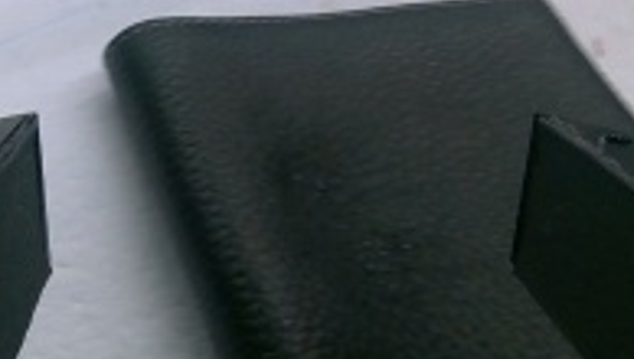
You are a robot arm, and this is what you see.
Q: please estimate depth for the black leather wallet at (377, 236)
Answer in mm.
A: 123 millimetres
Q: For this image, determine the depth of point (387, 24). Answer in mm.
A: 159 millimetres
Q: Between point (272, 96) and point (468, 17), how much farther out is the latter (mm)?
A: 37 millimetres
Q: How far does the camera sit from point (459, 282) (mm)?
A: 123 millimetres
